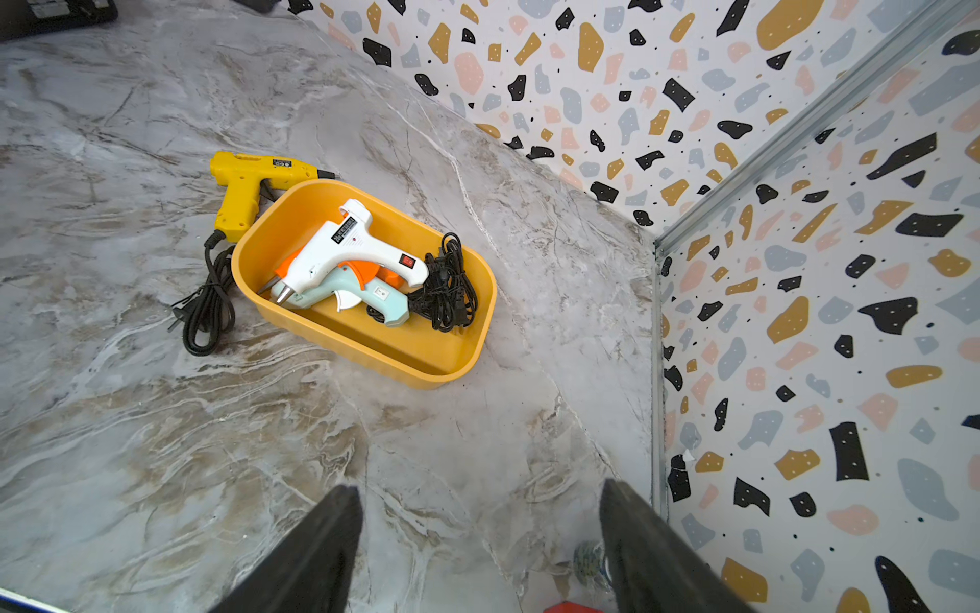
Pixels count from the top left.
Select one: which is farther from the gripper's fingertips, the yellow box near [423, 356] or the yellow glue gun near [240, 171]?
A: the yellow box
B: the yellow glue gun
B

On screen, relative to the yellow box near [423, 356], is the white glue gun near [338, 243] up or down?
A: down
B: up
B

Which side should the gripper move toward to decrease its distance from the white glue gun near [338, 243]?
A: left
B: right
A

